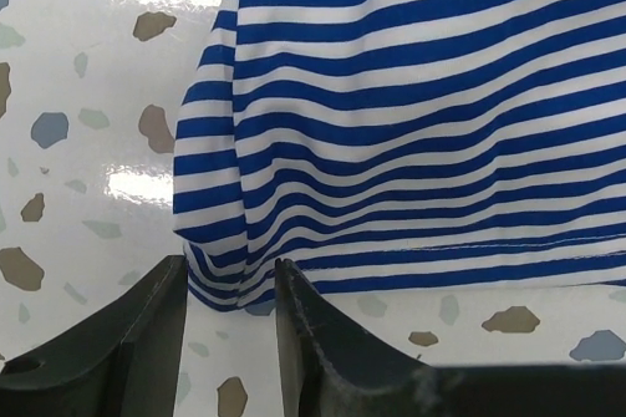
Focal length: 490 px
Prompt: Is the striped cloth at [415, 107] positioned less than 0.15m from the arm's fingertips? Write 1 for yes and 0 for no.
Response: 1

